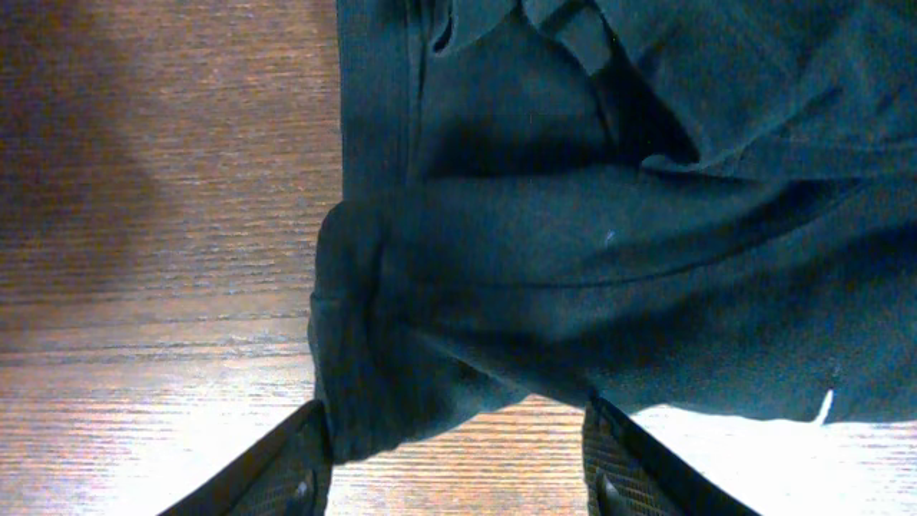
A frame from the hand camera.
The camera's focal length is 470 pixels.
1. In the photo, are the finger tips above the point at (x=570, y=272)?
no
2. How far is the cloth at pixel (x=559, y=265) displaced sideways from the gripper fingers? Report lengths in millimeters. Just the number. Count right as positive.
+28
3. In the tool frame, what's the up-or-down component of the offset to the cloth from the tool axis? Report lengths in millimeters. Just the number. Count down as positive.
-15
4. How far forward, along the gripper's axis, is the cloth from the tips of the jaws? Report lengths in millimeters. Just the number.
42
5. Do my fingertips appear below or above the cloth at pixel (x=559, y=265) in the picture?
below
